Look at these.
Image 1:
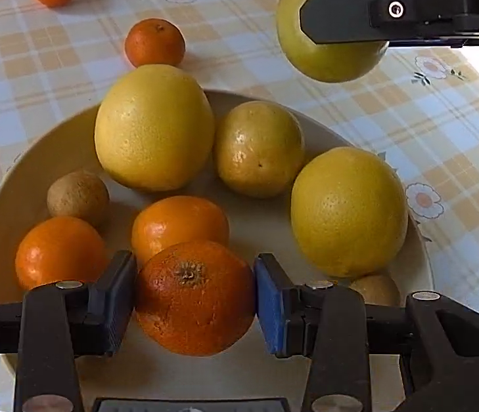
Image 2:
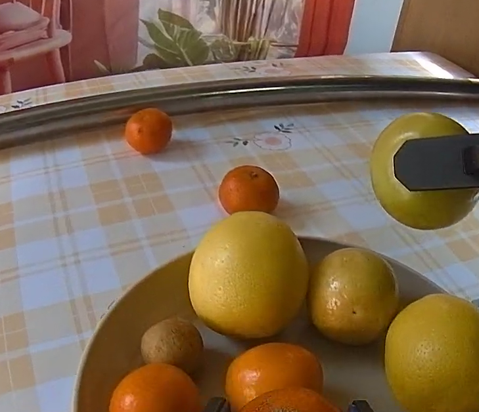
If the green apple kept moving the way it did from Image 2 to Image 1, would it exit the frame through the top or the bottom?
the top
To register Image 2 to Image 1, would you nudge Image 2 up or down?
up
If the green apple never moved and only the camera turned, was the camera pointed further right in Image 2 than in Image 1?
no
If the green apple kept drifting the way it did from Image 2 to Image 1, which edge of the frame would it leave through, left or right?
left
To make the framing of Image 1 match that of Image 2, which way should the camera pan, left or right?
left
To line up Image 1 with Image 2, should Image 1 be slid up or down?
down
